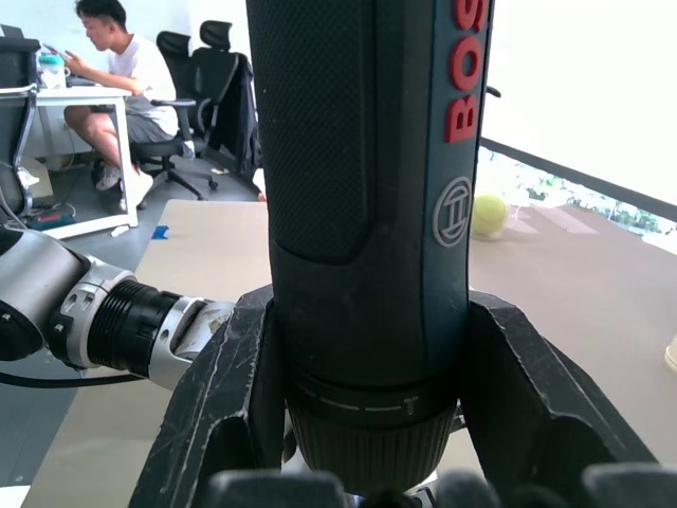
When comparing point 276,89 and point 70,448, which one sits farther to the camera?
point 70,448

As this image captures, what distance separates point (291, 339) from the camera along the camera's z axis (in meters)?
0.077

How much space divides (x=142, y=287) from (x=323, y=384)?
235 millimetres

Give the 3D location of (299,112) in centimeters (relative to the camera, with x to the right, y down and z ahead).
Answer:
(-0.6, -2.0, 6.1)

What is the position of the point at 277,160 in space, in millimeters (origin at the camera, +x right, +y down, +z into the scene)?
(-10, -14, 65)

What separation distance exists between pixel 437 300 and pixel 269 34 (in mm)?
49

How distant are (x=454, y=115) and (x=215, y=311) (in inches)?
9.16

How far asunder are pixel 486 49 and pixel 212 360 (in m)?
0.064

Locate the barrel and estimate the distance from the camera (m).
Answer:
(366, 212), 0.061 m

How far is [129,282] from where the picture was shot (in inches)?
10.67

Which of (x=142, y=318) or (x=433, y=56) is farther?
(x=142, y=318)

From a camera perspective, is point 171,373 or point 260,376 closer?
point 260,376

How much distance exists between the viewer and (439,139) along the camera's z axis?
60 mm

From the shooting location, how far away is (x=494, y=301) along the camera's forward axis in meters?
0.081

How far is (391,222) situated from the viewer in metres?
0.062

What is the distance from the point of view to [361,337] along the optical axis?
7.0 centimetres

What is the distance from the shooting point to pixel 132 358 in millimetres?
247

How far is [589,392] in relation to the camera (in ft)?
0.197
